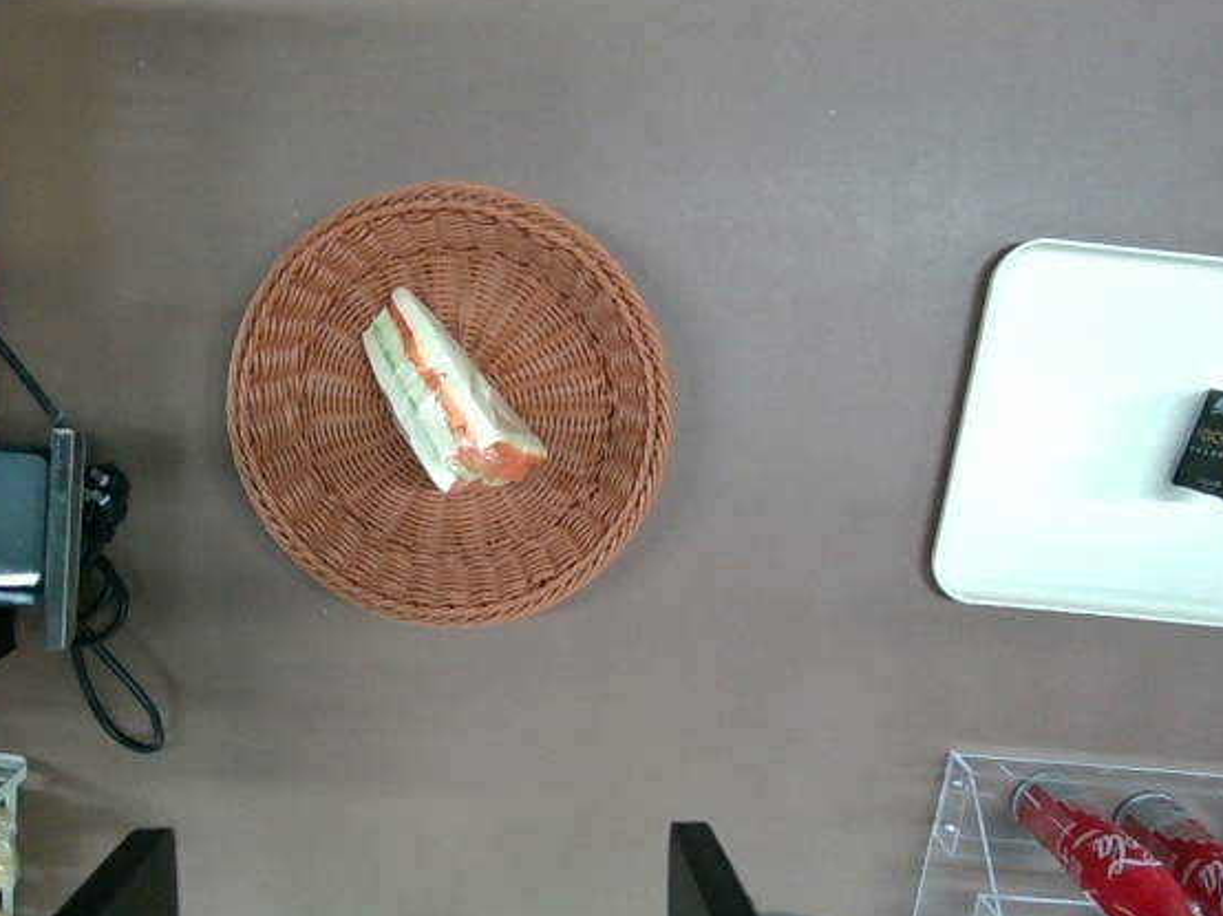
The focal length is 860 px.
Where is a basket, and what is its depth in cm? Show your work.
Position in the image: (296, 307)
Opposite edges: (228, 434), (668, 375)
Size in pixels = √((668 - 228)² + (434 - 375)²) = 444 px
Actual size ≈ 29.2 cm
Depth = focal length · actual size / size in pixels = 860 · 29.2 / 444 = 56.6 cm
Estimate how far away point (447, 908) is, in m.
0.71
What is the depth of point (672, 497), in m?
0.63
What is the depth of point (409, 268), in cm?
58.0
